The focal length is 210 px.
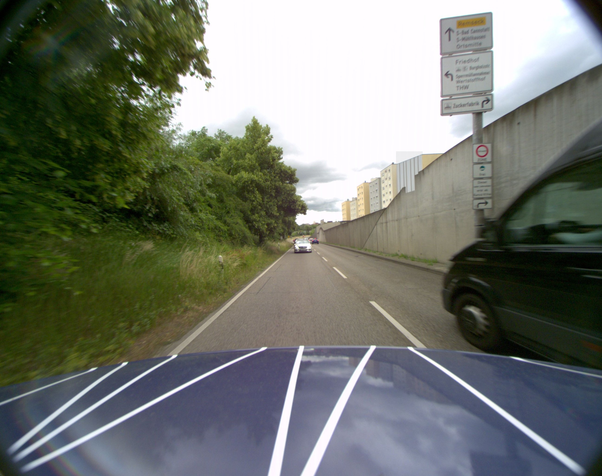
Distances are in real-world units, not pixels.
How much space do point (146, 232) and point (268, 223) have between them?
11330 millimetres

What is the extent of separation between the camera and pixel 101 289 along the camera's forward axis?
3.75 metres

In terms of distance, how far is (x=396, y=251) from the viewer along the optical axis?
13745 millimetres

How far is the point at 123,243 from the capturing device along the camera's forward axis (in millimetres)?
6092

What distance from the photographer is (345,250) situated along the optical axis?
78.1 ft

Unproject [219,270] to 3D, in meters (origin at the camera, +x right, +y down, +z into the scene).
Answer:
(-2.80, 1.04, 7.19)

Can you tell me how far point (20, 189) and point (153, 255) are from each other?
4.00m

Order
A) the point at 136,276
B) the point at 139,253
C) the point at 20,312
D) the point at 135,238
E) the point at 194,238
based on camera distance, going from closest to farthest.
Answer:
the point at 20,312 → the point at 136,276 → the point at 139,253 → the point at 135,238 → the point at 194,238

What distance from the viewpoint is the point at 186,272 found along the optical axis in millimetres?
5644

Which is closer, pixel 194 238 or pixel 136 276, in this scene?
pixel 136 276

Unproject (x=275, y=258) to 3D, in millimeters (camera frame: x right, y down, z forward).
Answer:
(-2166, 1462, 16924)

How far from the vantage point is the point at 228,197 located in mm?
17771

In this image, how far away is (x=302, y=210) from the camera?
2144 centimetres

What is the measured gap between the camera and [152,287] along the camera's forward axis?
179 inches

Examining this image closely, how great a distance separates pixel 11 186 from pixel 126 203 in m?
1.44

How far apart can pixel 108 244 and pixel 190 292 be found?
2460 mm

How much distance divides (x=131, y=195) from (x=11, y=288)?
330cm

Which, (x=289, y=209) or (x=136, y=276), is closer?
(x=136, y=276)

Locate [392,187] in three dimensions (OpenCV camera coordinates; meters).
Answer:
(32.12, -18.91, 75.37)

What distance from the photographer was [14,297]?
248 centimetres

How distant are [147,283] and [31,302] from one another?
6.44ft

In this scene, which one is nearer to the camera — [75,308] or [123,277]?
[75,308]

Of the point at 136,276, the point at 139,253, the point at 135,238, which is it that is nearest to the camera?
the point at 136,276
